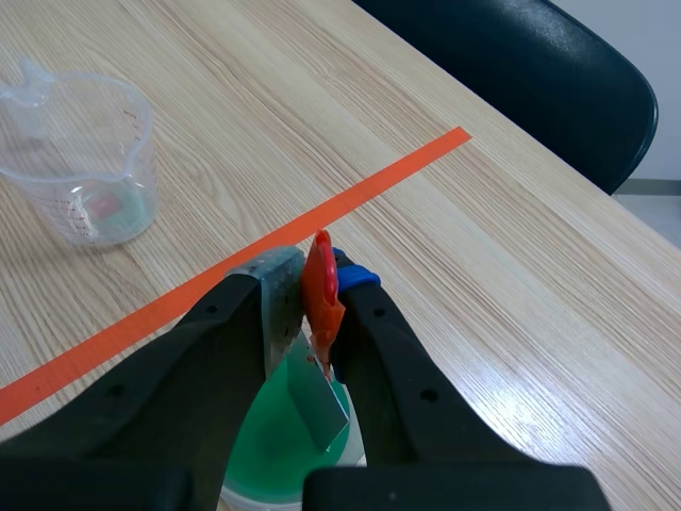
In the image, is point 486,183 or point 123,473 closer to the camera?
point 123,473

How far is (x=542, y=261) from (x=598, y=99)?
20.3cm

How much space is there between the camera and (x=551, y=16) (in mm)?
453

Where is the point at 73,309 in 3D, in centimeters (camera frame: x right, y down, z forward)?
(-18.0, 3.7, 27.2)

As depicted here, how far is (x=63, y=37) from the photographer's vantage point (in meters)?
0.41

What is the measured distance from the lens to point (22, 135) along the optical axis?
0.871 feet

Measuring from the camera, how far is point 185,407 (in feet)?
0.24

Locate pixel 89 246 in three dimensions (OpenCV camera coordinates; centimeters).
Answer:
(-18.1, -0.5, 29.1)

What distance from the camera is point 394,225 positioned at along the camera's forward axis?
354mm

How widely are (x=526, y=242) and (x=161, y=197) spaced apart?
311 mm

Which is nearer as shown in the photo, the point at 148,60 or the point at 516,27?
the point at 148,60

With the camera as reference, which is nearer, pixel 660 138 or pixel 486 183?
pixel 486 183

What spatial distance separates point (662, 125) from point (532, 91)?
1.03 metres

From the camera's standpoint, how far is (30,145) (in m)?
0.32

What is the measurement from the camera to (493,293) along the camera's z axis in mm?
333

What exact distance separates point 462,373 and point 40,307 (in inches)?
11.32

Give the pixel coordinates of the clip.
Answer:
(320, 281)

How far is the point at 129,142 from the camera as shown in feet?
1.04
